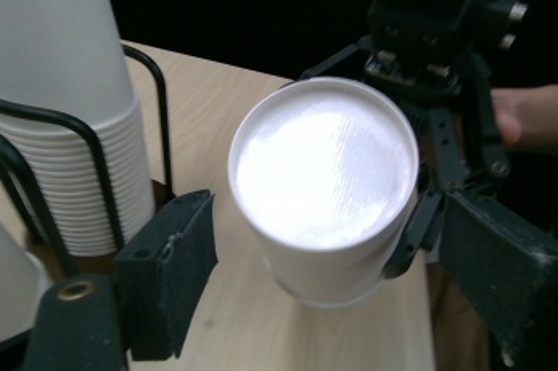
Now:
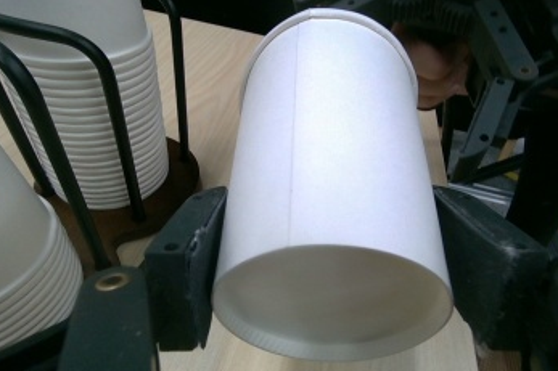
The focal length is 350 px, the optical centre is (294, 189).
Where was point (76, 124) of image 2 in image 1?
[64, 185]
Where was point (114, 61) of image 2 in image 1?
[101, 131]
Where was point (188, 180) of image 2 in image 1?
hidden
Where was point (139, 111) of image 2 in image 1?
[125, 170]
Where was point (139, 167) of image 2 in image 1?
[124, 218]
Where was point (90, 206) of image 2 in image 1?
[76, 253]
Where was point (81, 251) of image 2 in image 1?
hidden
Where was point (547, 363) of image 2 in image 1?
on the gripper
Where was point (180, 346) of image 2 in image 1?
on the gripper
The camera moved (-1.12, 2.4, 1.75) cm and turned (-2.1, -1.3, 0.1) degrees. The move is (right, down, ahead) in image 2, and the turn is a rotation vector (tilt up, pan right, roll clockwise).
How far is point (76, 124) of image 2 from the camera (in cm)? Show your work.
In image 1: (64, 185)
Lens distortion: small
Corrected for the turn = (64, 185) rotated by (2.1, 1.3, -0.1) degrees = (75, 173)
Parallax in y = 173 − 124 = 49 px
Pixels from centre = 173 − 189 = -16 px
Depth = (focal length × move down − pixels from centre × move ahead) ÷ parallax = (350 × 2.4 − (-16) × 1.75) ÷ 49 = (840 − (-28)) ÷ 49 = 868 ÷ 49 = 17.7 cm
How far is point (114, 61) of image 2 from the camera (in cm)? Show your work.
In image 1: (101, 131)
Lens distortion: small
Corrected for the turn = (101, 131) rotated by (2.1, 1.3, -0.1) degrees = (110, 119)
Parallax in y = 119 − 61 = 58 px
Pixels from centre = 119 − 189 = -70 px
Depth = (focal length × move down − pixels from centre × move ahead) ÷ parallax = (350 × 2.4 − (-70) × 1.75) ÷ 58 = (840 − (-122.5)) ÷ 58 = 962.5 ÷ 58 = 16.6 cm
